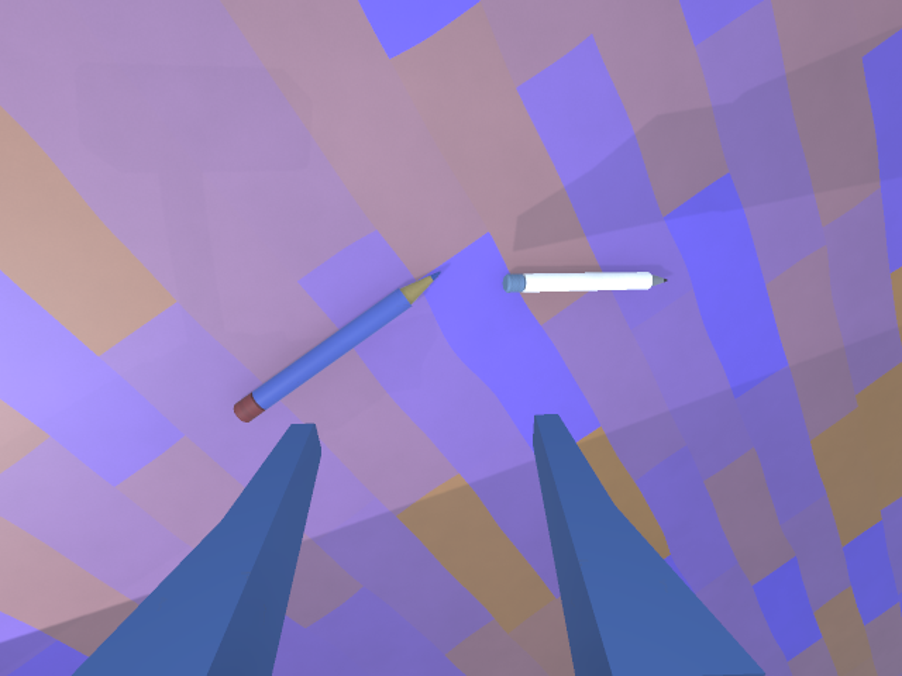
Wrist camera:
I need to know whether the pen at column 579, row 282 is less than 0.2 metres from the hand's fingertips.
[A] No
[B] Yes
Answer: B
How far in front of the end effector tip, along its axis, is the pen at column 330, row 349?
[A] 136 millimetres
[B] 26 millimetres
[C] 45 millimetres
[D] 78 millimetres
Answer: D
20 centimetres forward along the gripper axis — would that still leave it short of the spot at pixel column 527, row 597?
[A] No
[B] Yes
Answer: A
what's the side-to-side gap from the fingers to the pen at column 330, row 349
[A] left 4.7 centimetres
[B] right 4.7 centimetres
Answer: A
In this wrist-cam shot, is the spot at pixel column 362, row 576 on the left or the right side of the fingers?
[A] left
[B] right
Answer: A
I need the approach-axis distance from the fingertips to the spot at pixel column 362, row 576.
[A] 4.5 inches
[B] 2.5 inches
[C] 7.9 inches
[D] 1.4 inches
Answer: B
